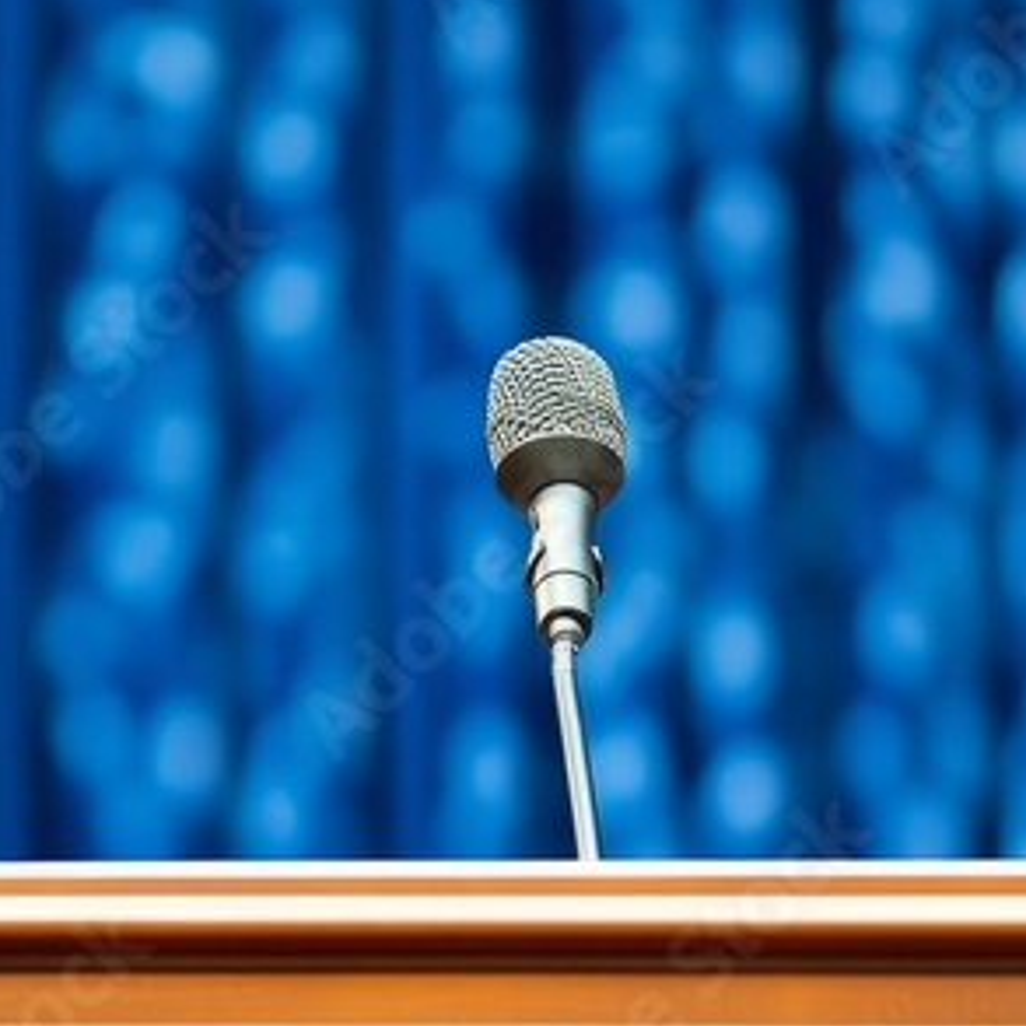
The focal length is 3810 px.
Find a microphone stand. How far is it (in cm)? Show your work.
Location: (572, 740)
Edge pixels: (558, 621), (590, 859)
Apparent size = sqrt((590 - 558)^2 + (859 - 621)^2) = 240 px
Physical size: about 10.7 cm
Distance from the camera = focal length * physical size / apparent size = 3810 * 10.7 / 240 = 169.9 cm
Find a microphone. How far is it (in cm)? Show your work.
Location: (562, 505)
Edge pixels: (548, 337), (583, 856)
Apparent size = sqrt((583 - 548)^2 + (856 - 337)^2) = 520 px
Physical size: about 24.7 cm
Distance from the camera = focal length * physical size / apparent size = 3810 * 24.7 / 520 = 181.0 cm
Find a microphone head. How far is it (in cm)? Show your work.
Location: (555, 421)
Edge pixels: (537, 337), (600, 505)
Apparent size = sqrt((600 - 537)^2 + (505 - 337)^2) = 179 px
Physical size: about 8.6 cm
Distance from the camera = focal length * physical size / apparent size = 3810 * 8.6 / 179 = 183.1 cm
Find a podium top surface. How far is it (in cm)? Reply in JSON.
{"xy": [572, 912], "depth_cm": 137.6}
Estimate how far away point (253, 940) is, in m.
1.389
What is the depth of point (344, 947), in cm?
139.2
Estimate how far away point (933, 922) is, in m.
1.384
